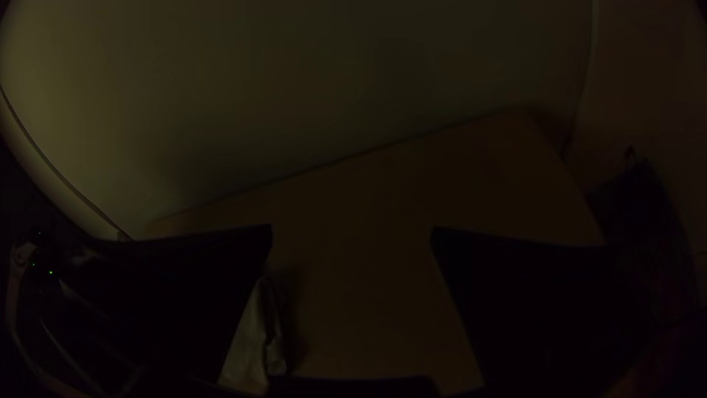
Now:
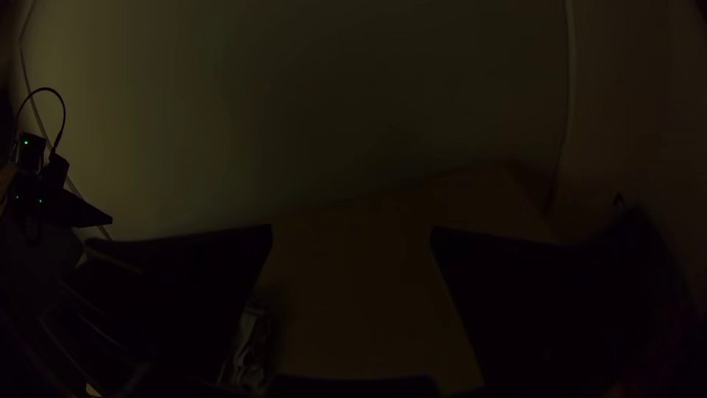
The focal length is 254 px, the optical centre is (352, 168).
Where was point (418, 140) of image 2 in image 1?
[434, 86]
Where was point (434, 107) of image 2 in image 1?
[451, 50]
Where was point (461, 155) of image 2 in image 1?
[480, 102]
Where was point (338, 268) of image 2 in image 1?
[356, 238]
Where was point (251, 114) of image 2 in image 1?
[240, 74]
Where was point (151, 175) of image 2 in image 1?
[143, 157]
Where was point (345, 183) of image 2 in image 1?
[354, 136]
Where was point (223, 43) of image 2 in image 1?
[197, 0]
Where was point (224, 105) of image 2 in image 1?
[208, 69]
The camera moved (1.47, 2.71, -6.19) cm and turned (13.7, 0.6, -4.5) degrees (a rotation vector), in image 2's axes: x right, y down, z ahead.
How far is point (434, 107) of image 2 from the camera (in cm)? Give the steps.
Match in image 1: (451, 50)
Lens distortion: too large to triangulate
Depth ≈ 49.0 cm
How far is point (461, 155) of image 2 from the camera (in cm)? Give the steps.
Match in image 1: (480, 102)
Lens distortion: too large to triangulate
Depth ≈ 55.8 cm
